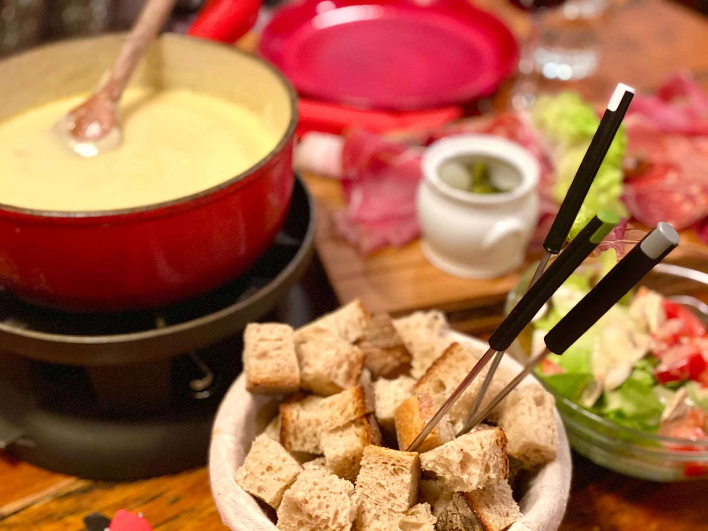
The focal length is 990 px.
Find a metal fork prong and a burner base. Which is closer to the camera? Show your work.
Metal fork prong: pixel (498, 357), depth ≈ 49.5 cm
Burner base: pixel (117, 444), depth ≈ 59.6 cm
Compare the depths: 49.5 < 59.6
Answer: metal fork prong
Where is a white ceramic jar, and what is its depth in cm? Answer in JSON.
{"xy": [478, 215], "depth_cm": 71.3}
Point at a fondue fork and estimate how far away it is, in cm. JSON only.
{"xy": [572, 202], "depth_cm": 45.5}
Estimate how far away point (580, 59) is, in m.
1.036
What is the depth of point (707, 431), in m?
0.596
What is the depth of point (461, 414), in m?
0.545
